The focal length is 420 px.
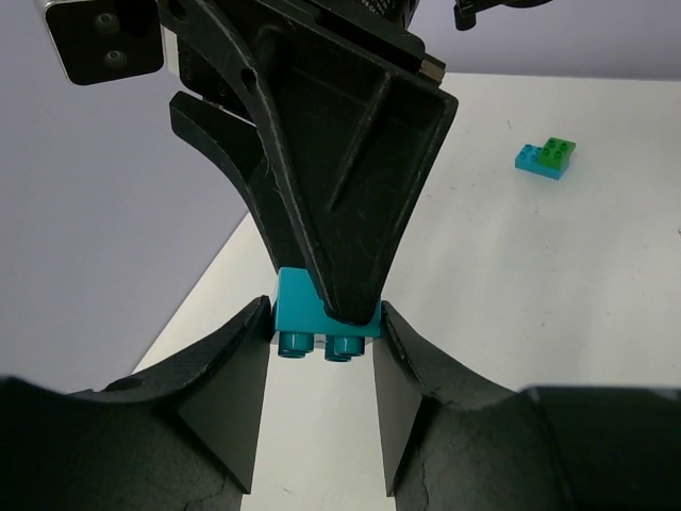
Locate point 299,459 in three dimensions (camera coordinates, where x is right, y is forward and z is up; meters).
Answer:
(-0.046, 0.478, -0.232)

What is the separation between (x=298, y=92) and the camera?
134mm

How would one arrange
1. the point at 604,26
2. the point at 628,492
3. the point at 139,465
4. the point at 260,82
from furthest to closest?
1. the point at 604,26
2. the point at 260,82
3. the point at 139,465
4. the point at 628,492

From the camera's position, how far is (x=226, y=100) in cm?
17.4

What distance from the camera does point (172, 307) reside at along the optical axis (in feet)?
2.159

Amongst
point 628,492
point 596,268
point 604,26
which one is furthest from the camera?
point 604,26

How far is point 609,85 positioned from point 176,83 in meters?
0.644

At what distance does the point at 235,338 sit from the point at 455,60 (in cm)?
81.8

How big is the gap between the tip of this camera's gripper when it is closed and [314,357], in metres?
0.409

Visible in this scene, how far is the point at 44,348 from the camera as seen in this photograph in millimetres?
513

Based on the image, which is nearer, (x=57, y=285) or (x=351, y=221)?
(x=351, y=221)

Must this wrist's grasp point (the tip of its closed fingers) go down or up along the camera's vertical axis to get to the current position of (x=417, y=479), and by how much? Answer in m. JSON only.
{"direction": "down", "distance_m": 0.018}

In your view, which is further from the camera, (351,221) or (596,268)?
(596,268)

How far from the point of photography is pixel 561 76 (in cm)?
70.6

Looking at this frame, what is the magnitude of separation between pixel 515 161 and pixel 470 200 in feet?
0.289

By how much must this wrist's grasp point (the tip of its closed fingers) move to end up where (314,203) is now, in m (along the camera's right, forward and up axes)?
(-0.002, -0.023, 0.034)

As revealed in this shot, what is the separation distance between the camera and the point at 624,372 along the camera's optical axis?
422 mm

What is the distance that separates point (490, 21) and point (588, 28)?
15.0 cm

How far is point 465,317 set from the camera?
0.507 m

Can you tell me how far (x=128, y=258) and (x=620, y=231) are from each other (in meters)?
0.642

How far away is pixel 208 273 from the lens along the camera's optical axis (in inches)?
27.04

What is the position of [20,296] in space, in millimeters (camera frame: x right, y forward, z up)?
(-369, 477, -44)

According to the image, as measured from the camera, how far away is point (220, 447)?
80mm

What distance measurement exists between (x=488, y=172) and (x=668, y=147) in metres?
0.226

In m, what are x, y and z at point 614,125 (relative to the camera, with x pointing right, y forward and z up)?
(0.396, 0.592, 0.191)

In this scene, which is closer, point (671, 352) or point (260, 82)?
point (260, 82)

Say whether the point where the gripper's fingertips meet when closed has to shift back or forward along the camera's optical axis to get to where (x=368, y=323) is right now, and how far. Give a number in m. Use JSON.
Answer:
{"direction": "back", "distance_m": 0.027}
